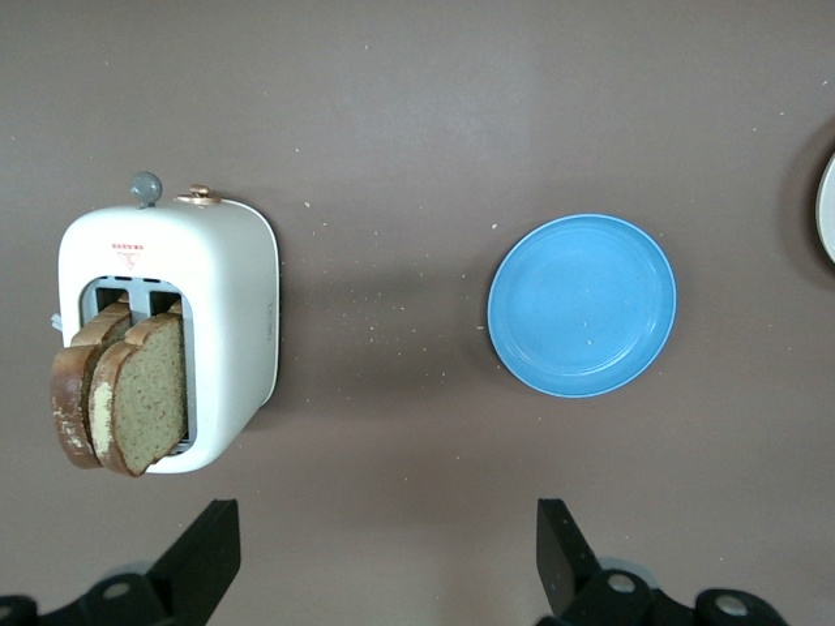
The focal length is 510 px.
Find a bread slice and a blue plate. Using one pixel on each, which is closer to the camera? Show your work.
Bread slice: pixel (73, 364), depth ≈ 33.8 cm
Blue plate: pixel (581, 305), depth ≈ 54.7 cm
Comparison: 33.8 < 54.7
Closer to the camera: bread slice
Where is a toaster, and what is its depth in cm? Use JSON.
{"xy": [201, 248], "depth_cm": 38.5}
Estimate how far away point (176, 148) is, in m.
0.514
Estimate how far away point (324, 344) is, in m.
0.567
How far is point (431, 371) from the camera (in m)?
0.574
